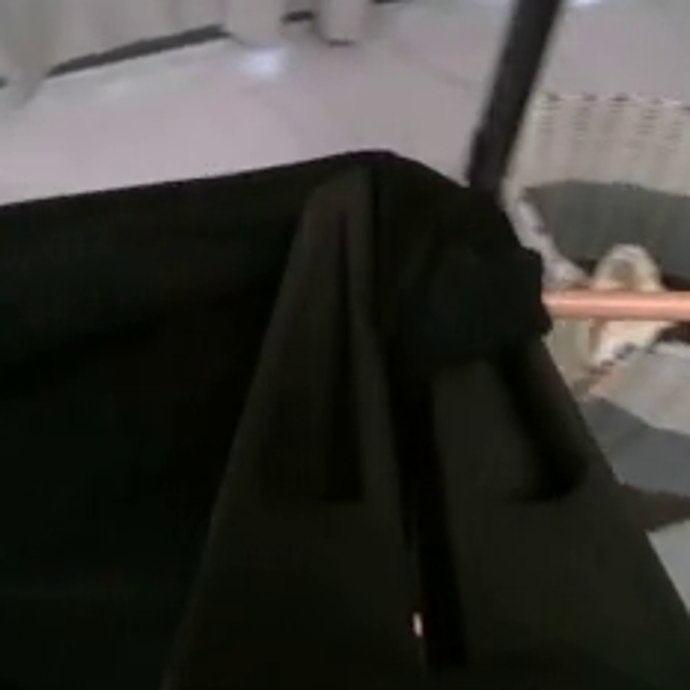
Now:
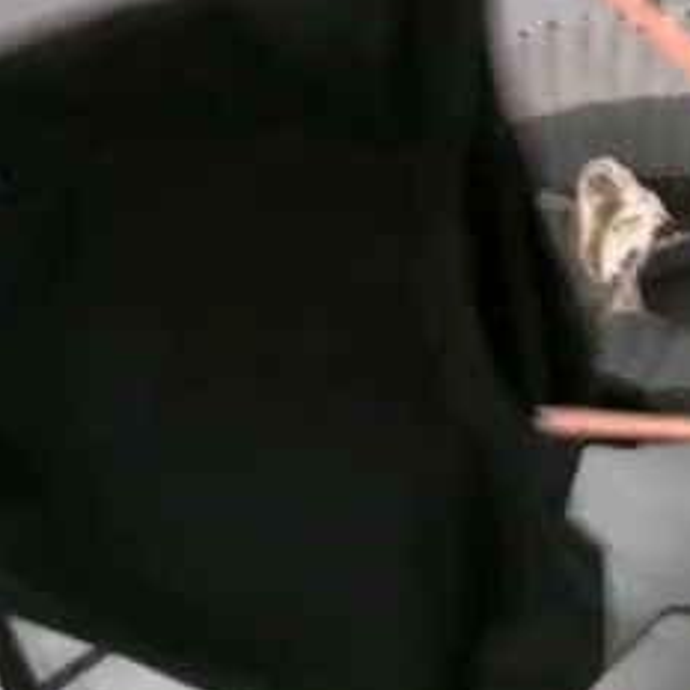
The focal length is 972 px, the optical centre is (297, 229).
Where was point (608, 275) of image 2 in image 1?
[598, 359]
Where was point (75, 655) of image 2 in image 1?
out of view
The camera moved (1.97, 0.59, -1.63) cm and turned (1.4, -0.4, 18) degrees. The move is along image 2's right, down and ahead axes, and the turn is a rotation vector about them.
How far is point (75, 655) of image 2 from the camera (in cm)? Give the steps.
In image 1: out of view, so can't triangulate
Depth by eye ≈ 118.2 cm
